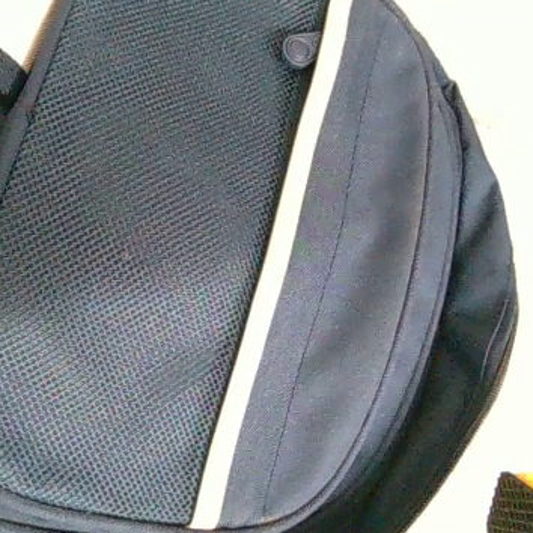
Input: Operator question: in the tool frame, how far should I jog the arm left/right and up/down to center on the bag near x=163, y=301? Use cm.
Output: It's 1.4 centimetres left and 2.1 centimetres down in the gripper's frame.
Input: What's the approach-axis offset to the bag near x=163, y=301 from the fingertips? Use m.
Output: 0.111 metres forward.
